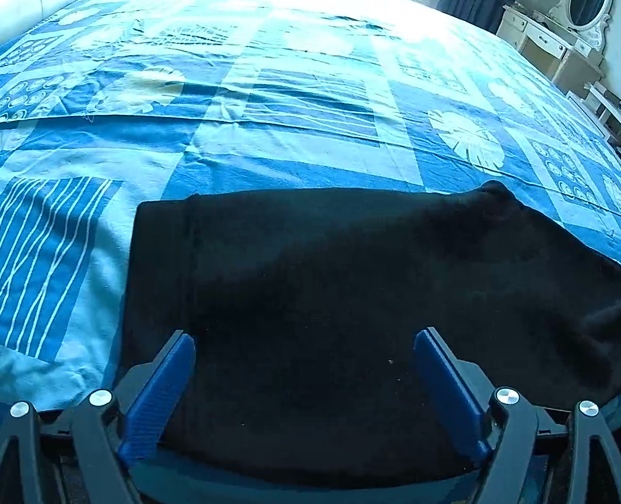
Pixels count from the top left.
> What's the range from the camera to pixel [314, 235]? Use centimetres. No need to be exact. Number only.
19
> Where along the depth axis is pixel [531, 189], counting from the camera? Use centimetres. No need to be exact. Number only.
34
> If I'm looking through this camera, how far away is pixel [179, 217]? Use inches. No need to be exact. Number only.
7
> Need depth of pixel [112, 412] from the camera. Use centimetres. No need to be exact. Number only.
6
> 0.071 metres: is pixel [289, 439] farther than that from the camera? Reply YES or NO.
YES
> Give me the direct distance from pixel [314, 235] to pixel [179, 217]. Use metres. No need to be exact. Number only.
0.08
